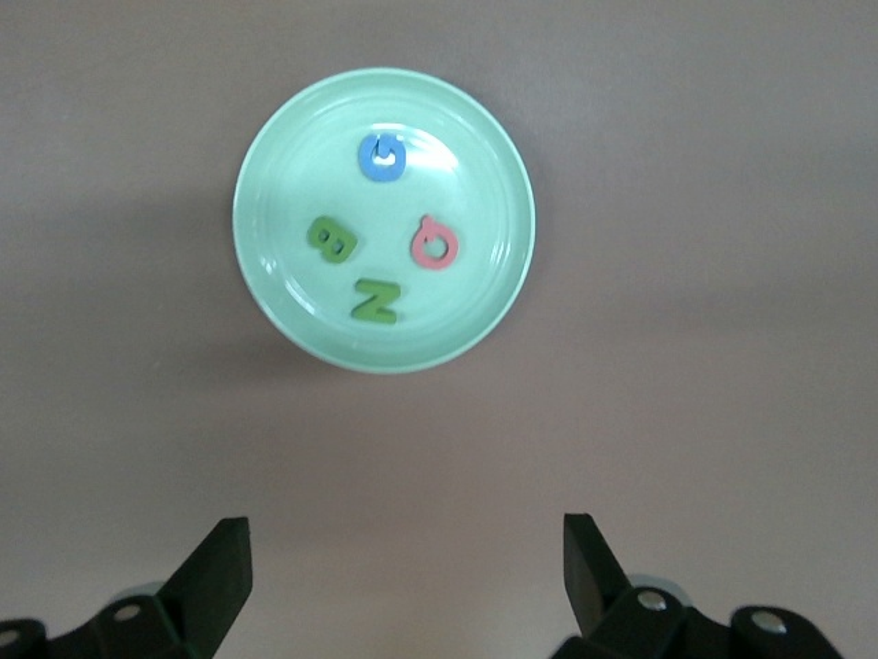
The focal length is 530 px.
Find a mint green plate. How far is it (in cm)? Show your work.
Pixel: (464, 177)
Edge pixels: (384, 69), (384, 372)
Apparent size = 372 - 69 = 303 px
True size ≈ 19.8 cm
Distance = focal length × true size / apparent size = 530 × 19.8 / 303 = 34.6 cm
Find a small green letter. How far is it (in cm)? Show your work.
Pixel: (327, 234)
Edge pixels: (314, 222), (348, 256)
Apparent size = √((348 - 314)² + (256 - 222)²) = 48 px
True size ≈ 3.2 cm
Distance = focal length × true size / apparent size = 530 × 3.2 / 48 = 35.3 cm
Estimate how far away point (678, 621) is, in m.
0.098
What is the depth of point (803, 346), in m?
0.424
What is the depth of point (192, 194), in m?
0.355
